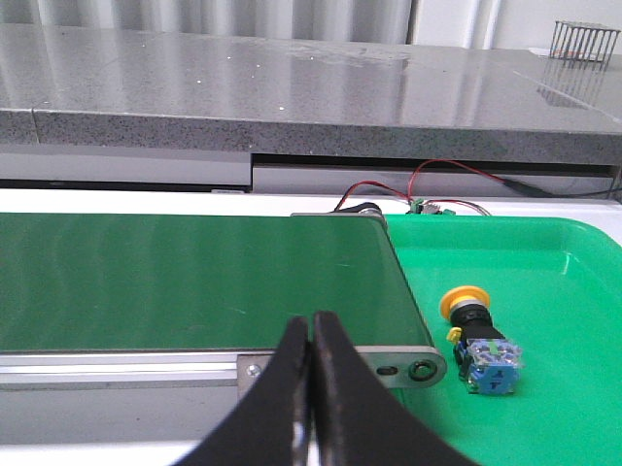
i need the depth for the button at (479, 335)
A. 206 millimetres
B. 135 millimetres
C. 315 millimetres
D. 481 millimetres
C
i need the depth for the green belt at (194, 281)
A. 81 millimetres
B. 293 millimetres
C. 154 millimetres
B
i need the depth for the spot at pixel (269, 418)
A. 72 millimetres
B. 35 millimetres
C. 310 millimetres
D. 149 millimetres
A
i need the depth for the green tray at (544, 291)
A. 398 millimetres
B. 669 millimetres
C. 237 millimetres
A
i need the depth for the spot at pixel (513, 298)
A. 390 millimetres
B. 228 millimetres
A
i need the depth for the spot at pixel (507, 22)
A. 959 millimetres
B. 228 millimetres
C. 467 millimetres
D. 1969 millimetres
A
